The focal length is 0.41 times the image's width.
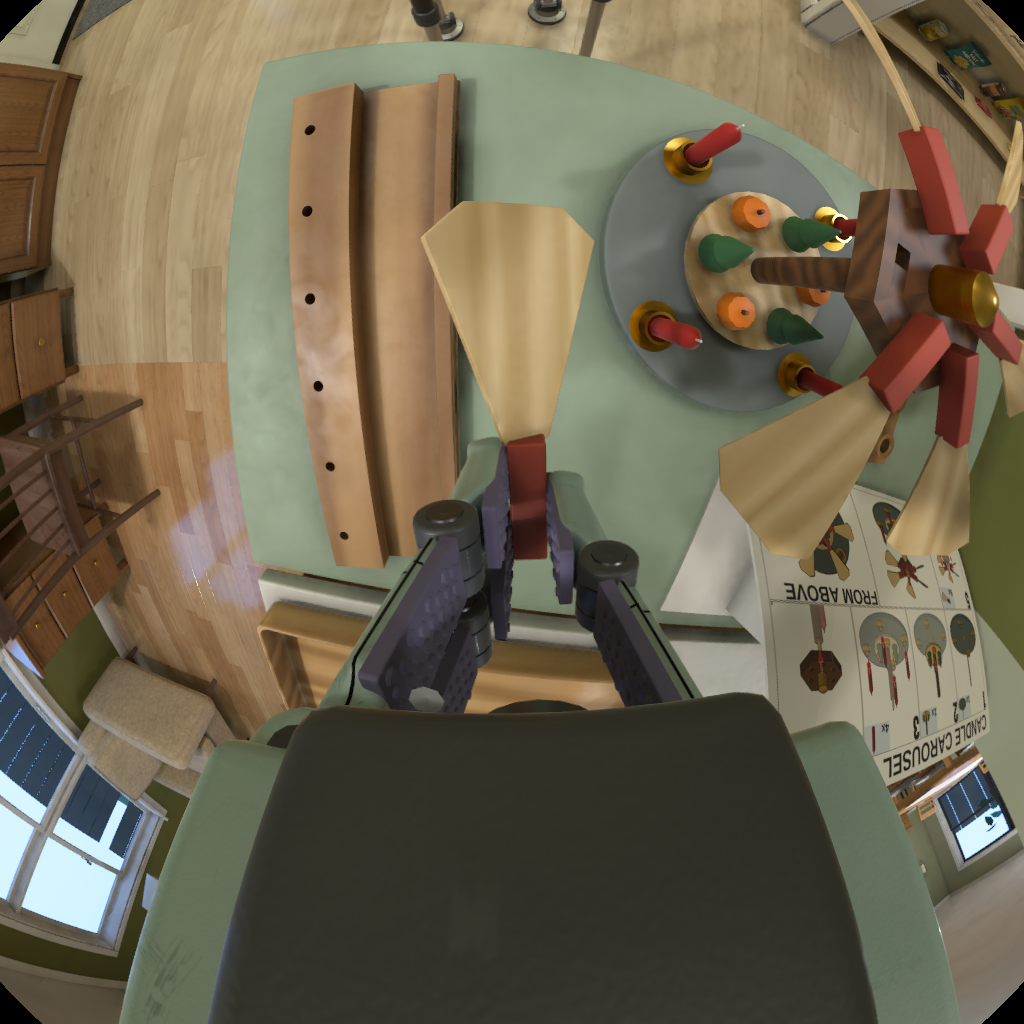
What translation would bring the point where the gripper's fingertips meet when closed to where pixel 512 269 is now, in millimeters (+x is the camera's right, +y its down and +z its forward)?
(-5, -71, -29)

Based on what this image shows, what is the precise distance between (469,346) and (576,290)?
4.0cm

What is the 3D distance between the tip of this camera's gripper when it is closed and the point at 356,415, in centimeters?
22.1

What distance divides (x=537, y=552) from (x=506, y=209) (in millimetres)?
110

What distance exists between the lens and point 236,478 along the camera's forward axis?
3.951 ft

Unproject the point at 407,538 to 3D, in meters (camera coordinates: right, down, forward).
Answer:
(-0.097, 0.025, 0.379)

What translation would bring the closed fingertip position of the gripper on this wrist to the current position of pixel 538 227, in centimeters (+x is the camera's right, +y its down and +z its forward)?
(0.2, -8.5, -3.1)

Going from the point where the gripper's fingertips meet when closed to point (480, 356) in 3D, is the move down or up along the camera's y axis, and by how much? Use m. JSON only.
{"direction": "up", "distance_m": 0.046}

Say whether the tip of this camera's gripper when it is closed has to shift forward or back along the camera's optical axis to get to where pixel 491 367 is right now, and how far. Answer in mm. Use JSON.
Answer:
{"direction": "back", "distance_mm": 18}

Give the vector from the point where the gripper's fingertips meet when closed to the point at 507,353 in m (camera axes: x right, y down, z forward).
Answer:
(-0.007, -0.048, -0.018)

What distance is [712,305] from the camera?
24.3 cm

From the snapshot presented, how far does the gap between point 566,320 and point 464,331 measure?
0.112 feet

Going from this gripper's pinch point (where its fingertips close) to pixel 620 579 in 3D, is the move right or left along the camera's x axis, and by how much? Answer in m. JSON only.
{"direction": "right", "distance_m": 0.019}

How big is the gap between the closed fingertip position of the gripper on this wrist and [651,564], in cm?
30.3

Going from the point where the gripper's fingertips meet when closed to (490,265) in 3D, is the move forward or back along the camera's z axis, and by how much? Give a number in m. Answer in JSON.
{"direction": "back", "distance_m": 0.032}

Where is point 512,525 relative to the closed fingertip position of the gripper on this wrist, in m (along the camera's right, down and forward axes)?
(-0.005, 0.002, 0.006)

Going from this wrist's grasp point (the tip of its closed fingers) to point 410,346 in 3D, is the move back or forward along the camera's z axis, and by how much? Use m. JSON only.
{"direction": "forward", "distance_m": 0.160}

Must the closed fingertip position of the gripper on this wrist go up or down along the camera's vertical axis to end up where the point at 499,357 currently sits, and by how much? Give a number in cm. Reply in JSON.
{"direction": "up", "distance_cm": 4.7}

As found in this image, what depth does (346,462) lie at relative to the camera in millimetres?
319

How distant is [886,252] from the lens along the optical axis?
86mm
